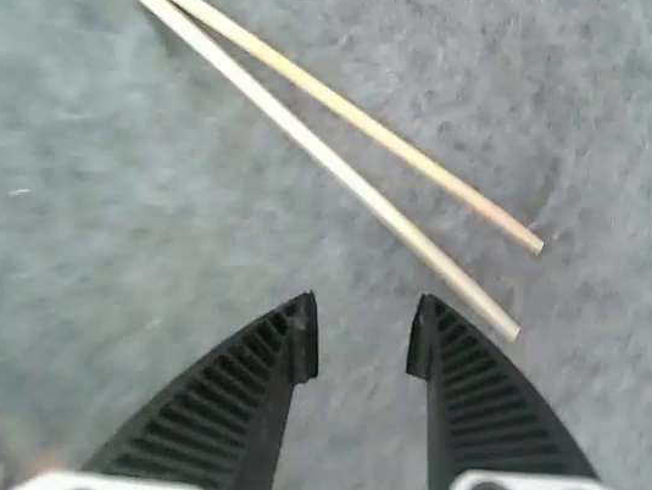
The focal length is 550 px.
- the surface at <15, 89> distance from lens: 18 centimeters
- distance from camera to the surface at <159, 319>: 20 centimeters
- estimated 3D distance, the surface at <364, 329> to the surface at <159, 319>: 8 centimeters
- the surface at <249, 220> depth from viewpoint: 20 centimeters
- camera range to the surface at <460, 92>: 21 centimeters
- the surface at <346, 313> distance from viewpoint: 22 centimeters
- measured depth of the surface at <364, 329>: 22 centimeters
